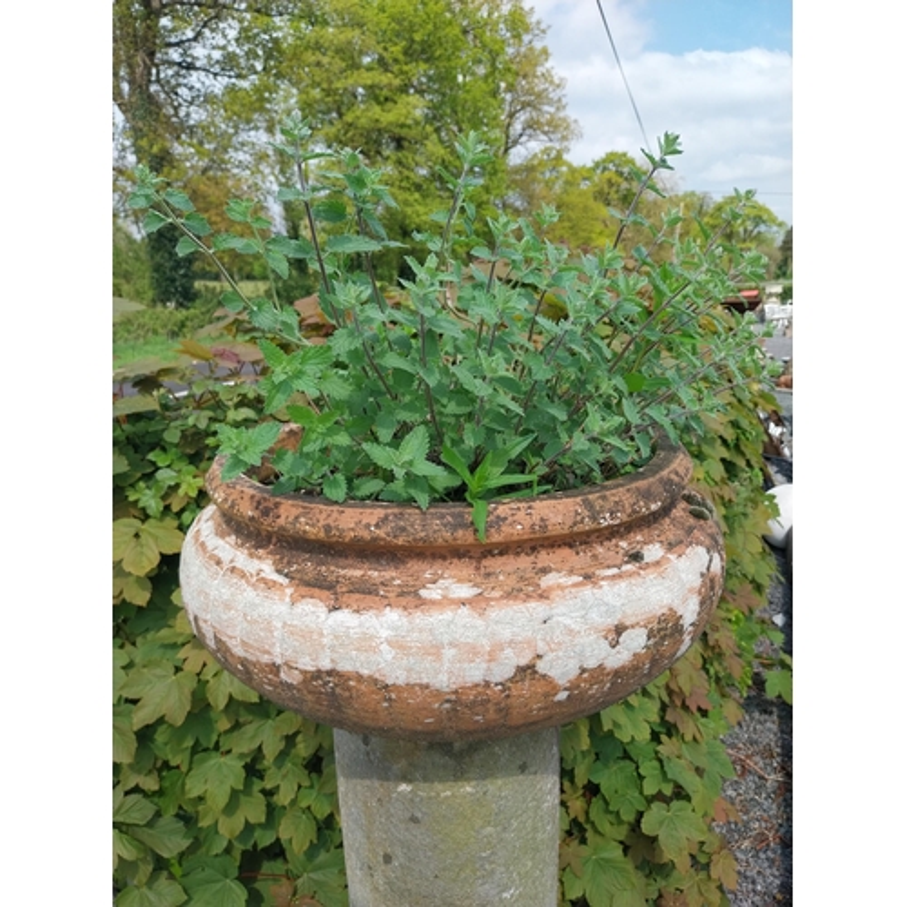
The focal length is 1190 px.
Q: the depth at pixel x=445, y=517? [inches] Return JSON.
A: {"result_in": 42.6}
Q: Is pixel x=497, y=646 less than 30 in from the camera? Return JSON.
A: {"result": false}
Q: What is the depth value of the terracotta urn at x=454, y=603? [inches] Return JSON.
A: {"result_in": 42.2}
